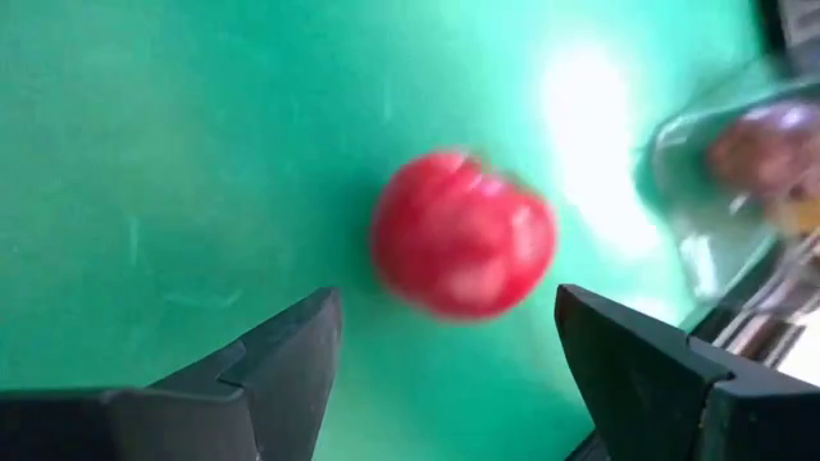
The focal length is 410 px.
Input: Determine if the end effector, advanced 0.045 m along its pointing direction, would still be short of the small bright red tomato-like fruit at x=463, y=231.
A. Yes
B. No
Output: B. No
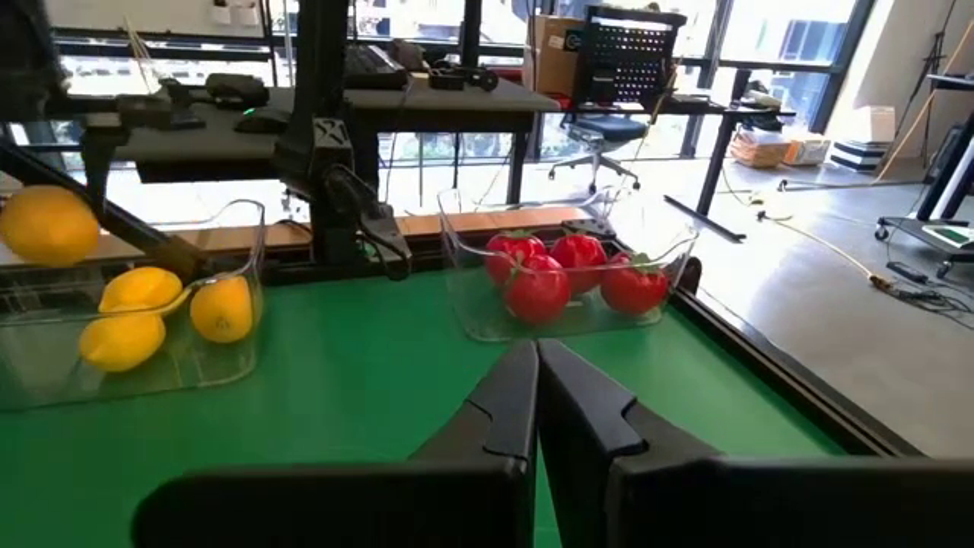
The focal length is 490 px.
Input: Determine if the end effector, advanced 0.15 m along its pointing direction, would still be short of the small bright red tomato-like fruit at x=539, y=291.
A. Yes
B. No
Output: A. Yes
